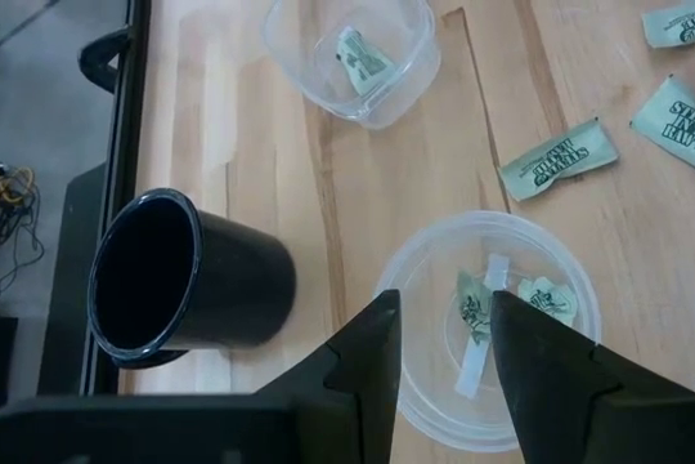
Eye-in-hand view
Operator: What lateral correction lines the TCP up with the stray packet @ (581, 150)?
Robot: It's 8.6 centimeters right.
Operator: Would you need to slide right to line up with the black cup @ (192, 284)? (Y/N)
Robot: N
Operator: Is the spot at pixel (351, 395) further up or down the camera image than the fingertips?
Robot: In the camera image, the spot at pixel (351, 395) appears further down.
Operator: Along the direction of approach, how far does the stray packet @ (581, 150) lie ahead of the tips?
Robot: Roughly 14.0 centimeters.
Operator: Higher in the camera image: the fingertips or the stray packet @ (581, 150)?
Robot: The stray packet @ (581, 150) is higher in the camera image.
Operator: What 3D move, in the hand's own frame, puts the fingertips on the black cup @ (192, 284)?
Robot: It's 12.6 centimeters left, 4.5 centimeters down and 10.2 centimeters forward in the gripper's frame.
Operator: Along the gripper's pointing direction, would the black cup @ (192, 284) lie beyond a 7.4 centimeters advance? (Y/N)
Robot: Y
